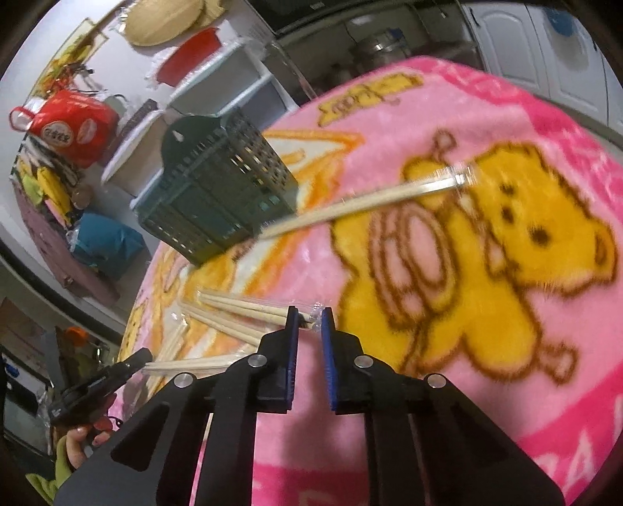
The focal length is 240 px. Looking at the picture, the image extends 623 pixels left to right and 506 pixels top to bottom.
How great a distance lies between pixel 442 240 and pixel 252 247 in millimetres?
190

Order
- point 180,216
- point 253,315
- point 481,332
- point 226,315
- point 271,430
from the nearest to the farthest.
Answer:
point 481,332, point 271,430, point 253,315, point 226,315, point 180,216

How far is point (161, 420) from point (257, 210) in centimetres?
21.8

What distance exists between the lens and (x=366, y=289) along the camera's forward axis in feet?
0.492

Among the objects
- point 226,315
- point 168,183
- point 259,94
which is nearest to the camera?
point 226,315

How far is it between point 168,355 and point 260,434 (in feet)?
0.567

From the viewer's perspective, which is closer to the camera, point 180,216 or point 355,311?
point 355,311

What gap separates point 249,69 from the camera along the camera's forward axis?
59.8 cm

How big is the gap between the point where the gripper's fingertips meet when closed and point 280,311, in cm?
4.1

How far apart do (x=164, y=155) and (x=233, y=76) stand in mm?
561

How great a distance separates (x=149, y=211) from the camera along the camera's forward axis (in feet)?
0.775

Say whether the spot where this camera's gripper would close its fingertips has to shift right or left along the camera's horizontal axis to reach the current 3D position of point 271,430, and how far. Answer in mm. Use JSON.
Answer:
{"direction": "left", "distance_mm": 26}

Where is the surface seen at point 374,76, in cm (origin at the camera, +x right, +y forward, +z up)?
(14.7, 41.3, 40.4)

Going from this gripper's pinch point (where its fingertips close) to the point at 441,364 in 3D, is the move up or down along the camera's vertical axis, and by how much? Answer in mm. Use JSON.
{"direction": "down", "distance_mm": 18}

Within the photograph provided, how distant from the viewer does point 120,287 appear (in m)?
1.049

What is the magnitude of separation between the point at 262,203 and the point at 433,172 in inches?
6.52

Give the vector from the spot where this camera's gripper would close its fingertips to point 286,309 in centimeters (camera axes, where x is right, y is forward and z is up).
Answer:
(-1.7, 3.5, -0.1)

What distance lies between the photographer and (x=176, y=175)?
277 mm

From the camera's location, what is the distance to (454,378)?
9.0 centimetres

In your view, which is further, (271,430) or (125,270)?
(125,270)

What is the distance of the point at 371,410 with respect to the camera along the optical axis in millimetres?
57

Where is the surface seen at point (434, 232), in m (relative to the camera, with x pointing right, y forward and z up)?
(0.083, 0.143, 0.015)

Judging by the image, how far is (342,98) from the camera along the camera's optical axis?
1.348 feet

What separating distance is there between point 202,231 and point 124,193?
0.766m

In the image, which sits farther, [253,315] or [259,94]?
[259,94]

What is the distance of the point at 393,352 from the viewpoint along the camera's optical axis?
11.7cm

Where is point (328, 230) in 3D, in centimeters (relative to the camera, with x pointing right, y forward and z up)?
(1.7, 20.3, 2.2)
